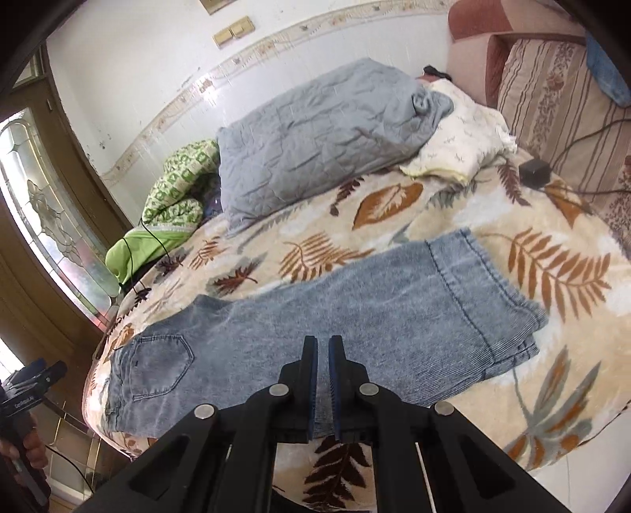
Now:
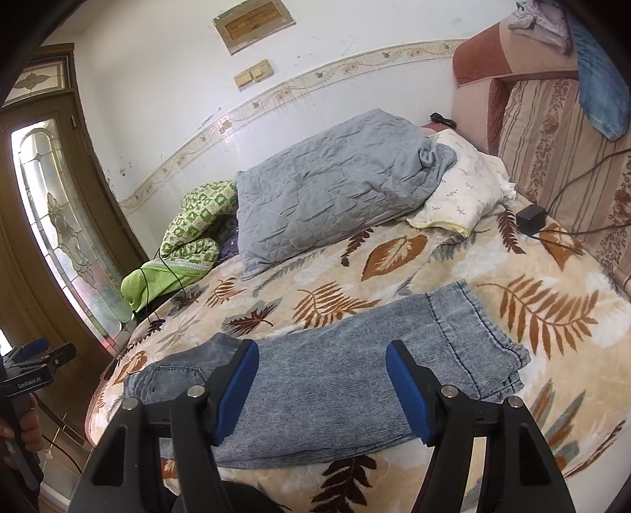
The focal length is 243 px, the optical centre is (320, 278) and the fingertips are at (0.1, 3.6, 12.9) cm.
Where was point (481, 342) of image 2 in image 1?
[491, 298]
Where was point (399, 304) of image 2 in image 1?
[396, 252]
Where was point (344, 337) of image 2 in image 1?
[334, 290]
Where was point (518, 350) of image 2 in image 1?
[535, 309]
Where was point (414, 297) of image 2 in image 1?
[412, 245]
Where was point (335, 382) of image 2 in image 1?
[325, 343]
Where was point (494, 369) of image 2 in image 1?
[509, 330]
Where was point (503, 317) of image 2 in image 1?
[512, 272]
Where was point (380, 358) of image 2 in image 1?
[376, 314]
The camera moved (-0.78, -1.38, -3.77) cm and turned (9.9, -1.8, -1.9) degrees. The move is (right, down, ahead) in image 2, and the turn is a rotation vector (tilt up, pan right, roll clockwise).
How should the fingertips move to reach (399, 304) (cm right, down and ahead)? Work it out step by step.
Match in image 1: (396, 252)
Lens distortion: small
Corrected for the turn = (396, 252) rotated by (-9.9, 1.8, 1.9) degrees = (404, 297)
Shift in y = 297 - 304 = -7 px, too small to triangulate
Depth: about 29.9 cm
Right of the camera: about 10.2 cm
Down from the camera: about 3.3 cm
Offset = (right, down, depth) - fingertips = (10.2, 3.3, 29.9) - (0.1, 3.6, 12.9) = (10.1, -0.3, 17.0) cm
Between the fingers? no
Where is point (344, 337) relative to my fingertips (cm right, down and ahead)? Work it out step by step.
Match in image 1: (334, 290)
Lens distortion: small
Corrected for the turn = (334, 290) rotated by (-9.9, 1.8, 1.9) degrees = (341, 334)
Shift in x = 341 - 344 = -3 px, too small to triangulate
Depth: about 30.1 cm
Right of the camera: about 3.1 cm
Down from the camera: about 7.5 cm
Offset = (right, down, depth) - fingertips = (3.1, 7.5, 30.1) - (0.1, 3.6, 12.9) = (3.0, 3.9, 17.2) cm
Between the fingers? no
